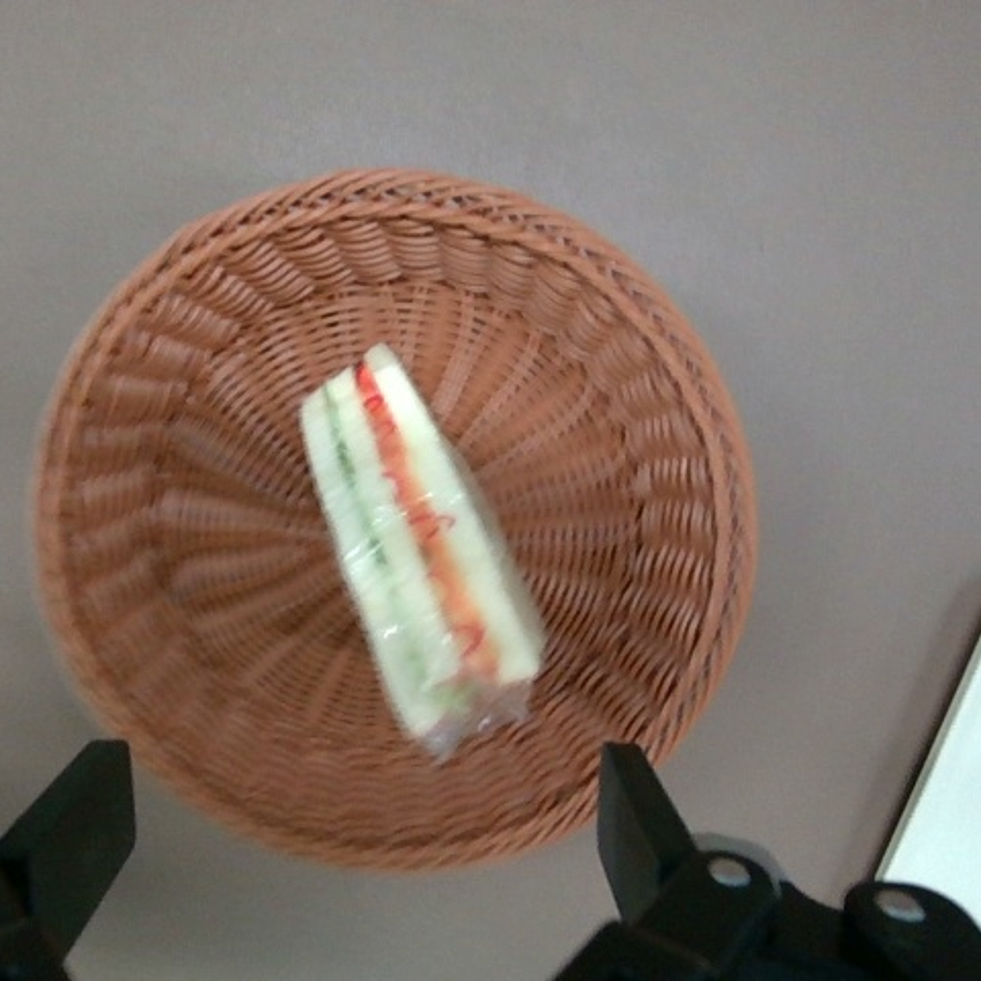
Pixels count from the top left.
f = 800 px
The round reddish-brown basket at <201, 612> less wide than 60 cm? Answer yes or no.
Yes
